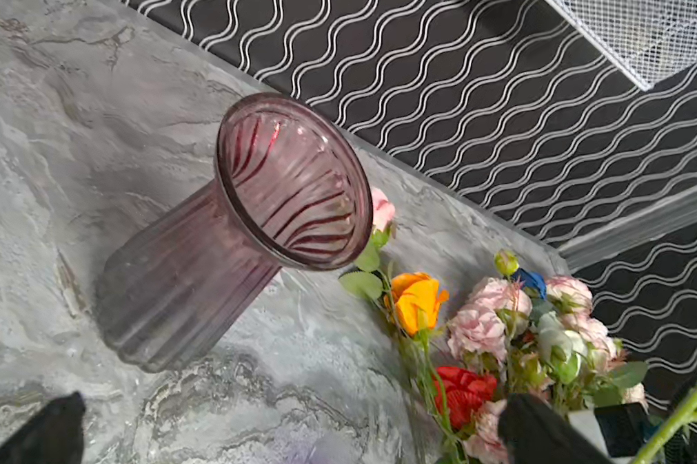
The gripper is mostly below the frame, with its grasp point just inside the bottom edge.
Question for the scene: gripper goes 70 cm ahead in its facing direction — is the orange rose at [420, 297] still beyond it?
No.

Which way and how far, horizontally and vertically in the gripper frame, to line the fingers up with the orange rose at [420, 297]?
Move the gripper 13.6 cm right and 26.5 cm down.

